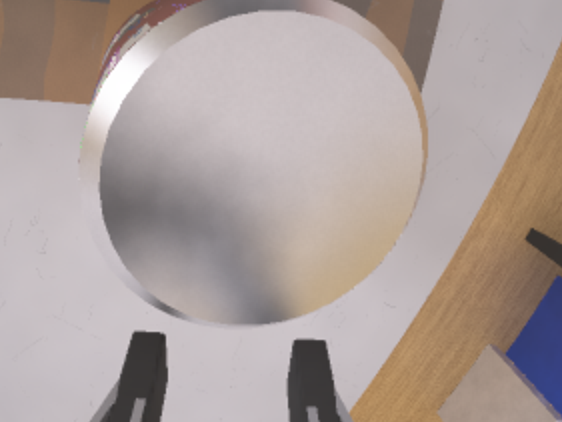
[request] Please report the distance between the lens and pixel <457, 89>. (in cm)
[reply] In this image, the depth of pixel <457, 89> is roughly 22.8 centimeters.
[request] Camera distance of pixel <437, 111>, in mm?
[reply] In camera coordinates, pixel <437, 111> has a depth of 229 millimeters.
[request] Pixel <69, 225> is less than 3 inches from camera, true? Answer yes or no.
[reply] No
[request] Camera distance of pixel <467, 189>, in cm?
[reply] Pixel <467, 189> sits 25.5 centimeters from the camera.
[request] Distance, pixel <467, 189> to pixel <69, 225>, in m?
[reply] The Euclidean distance from pixel <467, 189> to pixel <69, 225> measures 0.200 meters.
